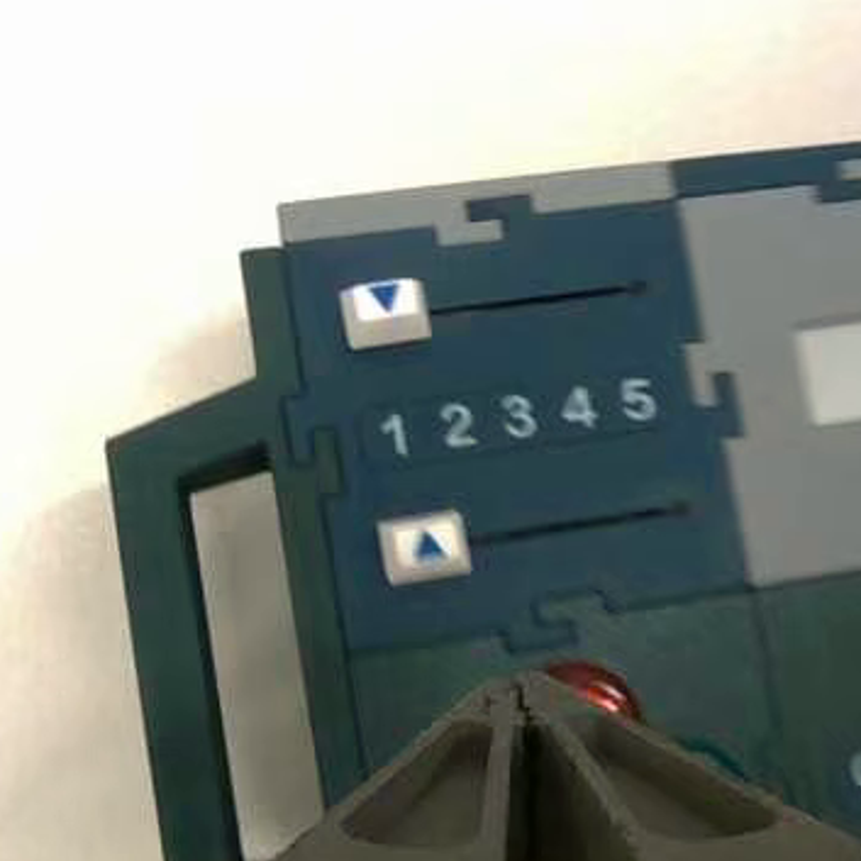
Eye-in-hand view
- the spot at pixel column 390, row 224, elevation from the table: 3.4 inches.
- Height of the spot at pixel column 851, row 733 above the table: 3.4 inches.
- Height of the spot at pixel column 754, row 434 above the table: 3.4 inches.
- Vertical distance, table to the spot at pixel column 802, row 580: 3.4 inches.
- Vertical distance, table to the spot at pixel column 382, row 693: 3.4 inches.
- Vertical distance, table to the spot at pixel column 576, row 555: 3.4 inches.
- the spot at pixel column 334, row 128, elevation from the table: 0.0 inches.
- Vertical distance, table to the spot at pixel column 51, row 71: 0.0 inches.
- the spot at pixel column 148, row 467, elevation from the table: 3.4 inches.
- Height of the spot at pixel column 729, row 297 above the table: 3.4 inches.
